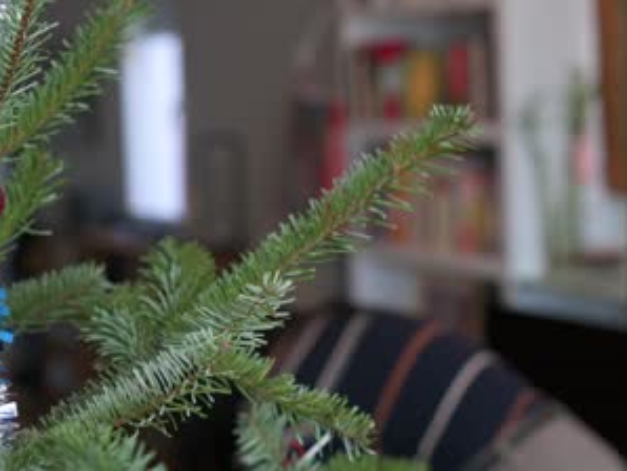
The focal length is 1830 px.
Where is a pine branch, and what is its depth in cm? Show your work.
Position in the image: (339, 213)
Edge pixels: (167, 337), (472, 118)
Apparent size = √((472 − 167)² + (337 − 118)²) = 375 px
Real size ≈ 21.5 cm
Distance from the camera = focal length × real size / apparent size = 1830 × 21.5 / 375 = 104.9 cm
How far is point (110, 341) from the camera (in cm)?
111.3
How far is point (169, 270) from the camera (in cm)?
114.0
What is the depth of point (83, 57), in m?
1.099
